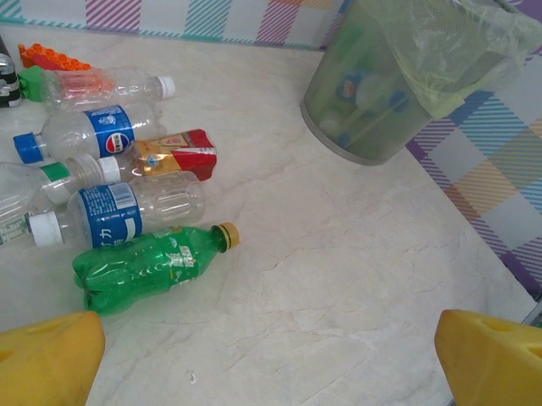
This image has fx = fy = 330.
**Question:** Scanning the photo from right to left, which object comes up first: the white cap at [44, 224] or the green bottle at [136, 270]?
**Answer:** The green bottle

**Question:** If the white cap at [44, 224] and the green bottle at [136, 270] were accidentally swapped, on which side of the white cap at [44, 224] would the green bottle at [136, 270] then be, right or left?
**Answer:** Left

